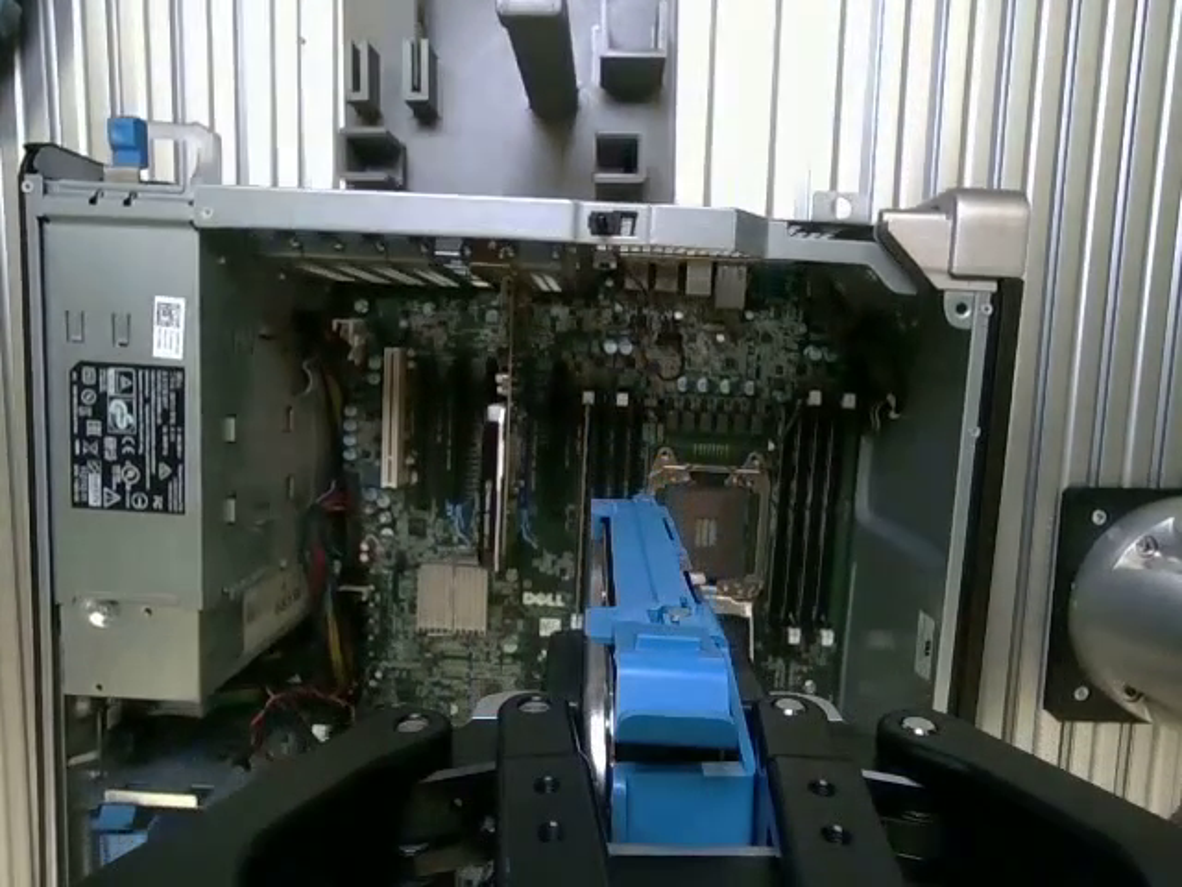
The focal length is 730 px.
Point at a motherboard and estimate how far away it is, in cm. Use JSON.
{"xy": [510, 401], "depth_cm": 38.5}
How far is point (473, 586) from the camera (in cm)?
45.7
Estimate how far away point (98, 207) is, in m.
0.297
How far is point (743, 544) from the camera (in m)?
0.457
